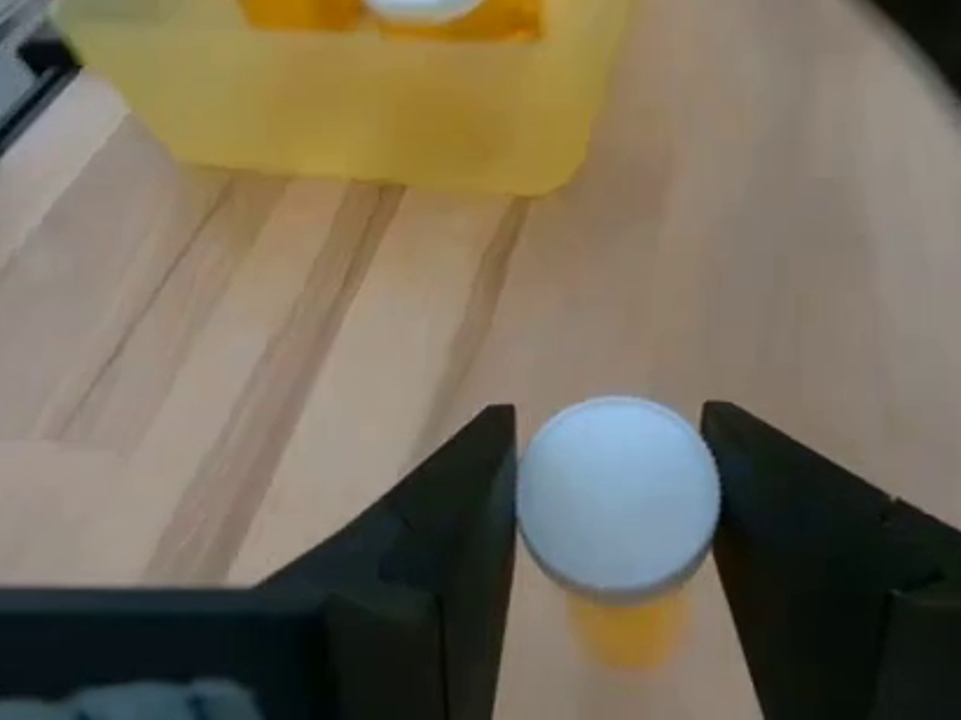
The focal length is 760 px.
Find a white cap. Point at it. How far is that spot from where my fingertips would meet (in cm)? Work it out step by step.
Where the fingertips would meet: at (605, 432), depth ≈ 10.9 cm
White cap: at (616, 492), depth ≈ 9.4 cm
Ahead = object depth - fingertip depth = 9.4 - 10.9 = -1.5 cm
Right of the fingertips ≈ 0.0 cm
Down from the fingertips ≈ 0.5 cm
Total distance = √(ahead² + right² + down²) = √((-1.5)² + 0.0² + 0.5²) = 1.6 cm
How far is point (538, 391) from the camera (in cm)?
21.8
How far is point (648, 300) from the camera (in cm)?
23.4
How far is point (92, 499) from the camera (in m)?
0.213
